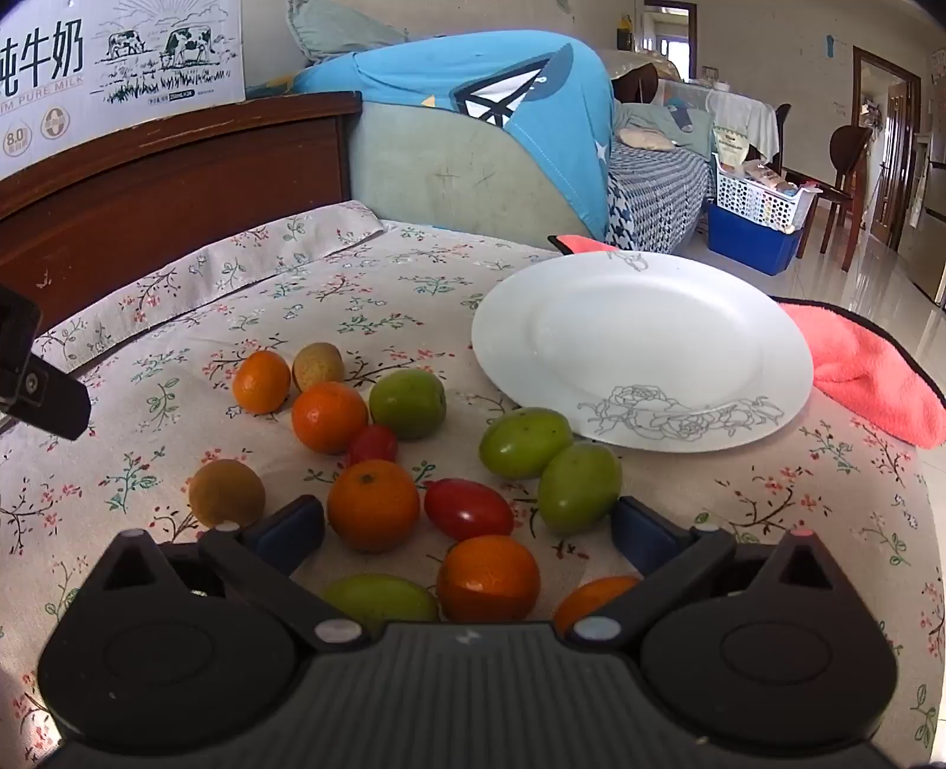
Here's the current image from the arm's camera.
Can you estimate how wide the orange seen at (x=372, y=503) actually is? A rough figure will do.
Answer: about 3 cm
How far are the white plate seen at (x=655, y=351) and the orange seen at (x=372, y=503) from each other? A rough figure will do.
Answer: about 18 cm
